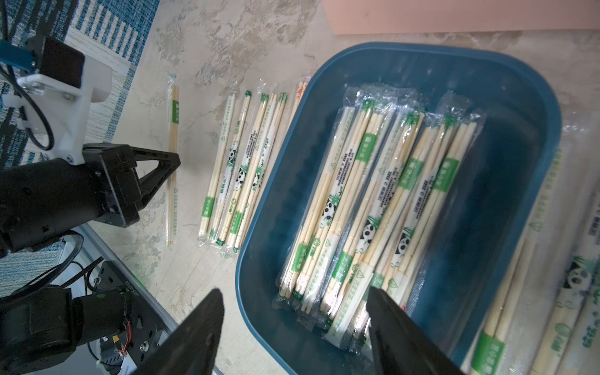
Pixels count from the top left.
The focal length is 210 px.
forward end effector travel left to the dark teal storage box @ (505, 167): 0.081 m
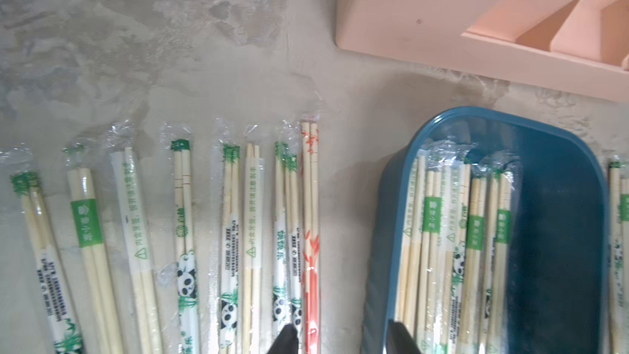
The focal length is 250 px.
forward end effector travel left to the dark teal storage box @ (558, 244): 0.103 m
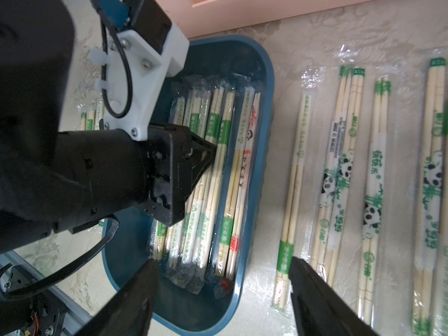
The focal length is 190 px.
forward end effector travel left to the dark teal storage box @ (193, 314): 0.032 m
